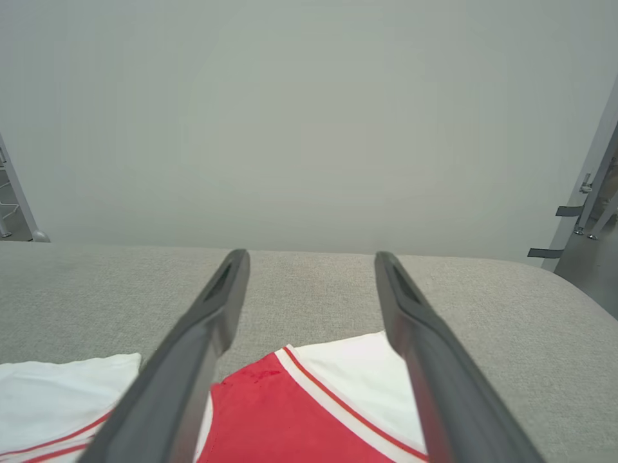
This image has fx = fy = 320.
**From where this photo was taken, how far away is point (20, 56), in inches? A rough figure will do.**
21

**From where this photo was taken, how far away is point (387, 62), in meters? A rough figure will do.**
0.47

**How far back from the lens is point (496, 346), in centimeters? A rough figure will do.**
29

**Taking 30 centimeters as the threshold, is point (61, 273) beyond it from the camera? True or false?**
True

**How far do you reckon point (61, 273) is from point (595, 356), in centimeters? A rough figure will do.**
57

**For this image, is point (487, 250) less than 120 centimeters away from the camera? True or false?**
True

